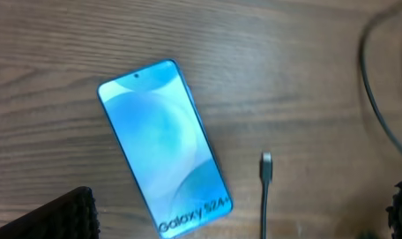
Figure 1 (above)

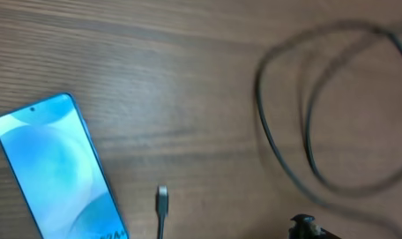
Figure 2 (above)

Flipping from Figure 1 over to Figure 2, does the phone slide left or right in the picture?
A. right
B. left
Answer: B. left
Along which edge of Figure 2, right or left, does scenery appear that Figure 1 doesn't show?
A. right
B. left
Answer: A. right
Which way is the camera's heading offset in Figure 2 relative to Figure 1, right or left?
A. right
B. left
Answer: A. right
